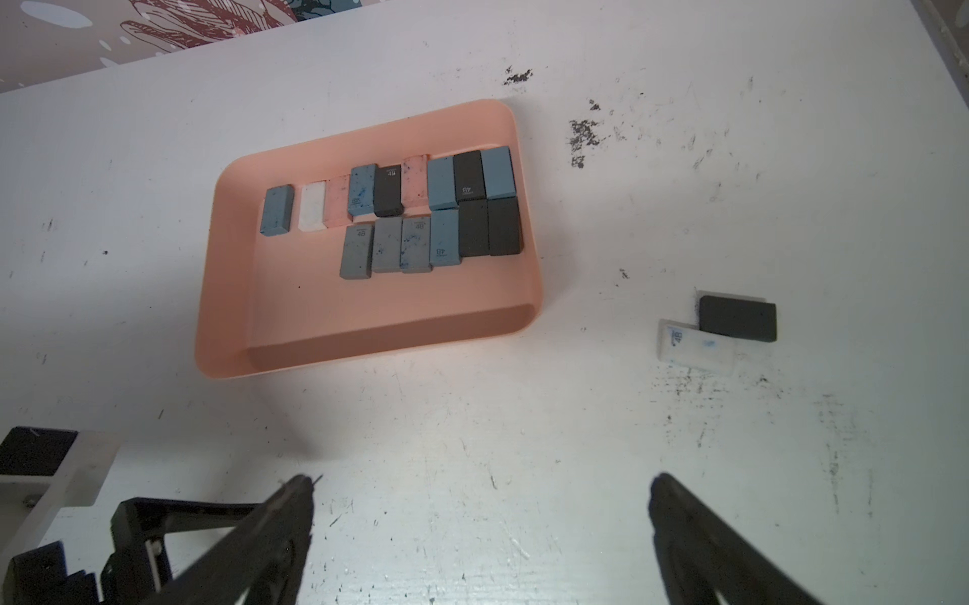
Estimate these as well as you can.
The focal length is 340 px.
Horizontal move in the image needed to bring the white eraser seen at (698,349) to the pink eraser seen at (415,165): left.
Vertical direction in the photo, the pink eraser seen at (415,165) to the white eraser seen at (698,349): down.
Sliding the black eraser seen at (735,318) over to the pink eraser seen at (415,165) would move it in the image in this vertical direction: up.
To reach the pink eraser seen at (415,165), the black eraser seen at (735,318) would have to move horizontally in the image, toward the left.
